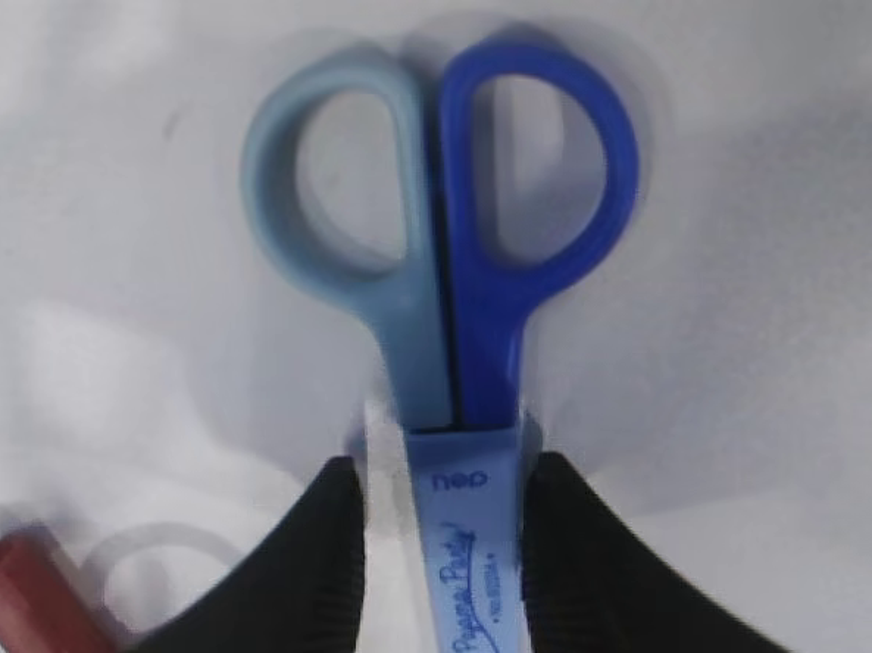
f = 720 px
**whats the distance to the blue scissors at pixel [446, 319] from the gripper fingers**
3.0 centimetres

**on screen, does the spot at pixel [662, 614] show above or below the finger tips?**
below

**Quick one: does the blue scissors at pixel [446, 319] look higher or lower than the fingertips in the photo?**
higher

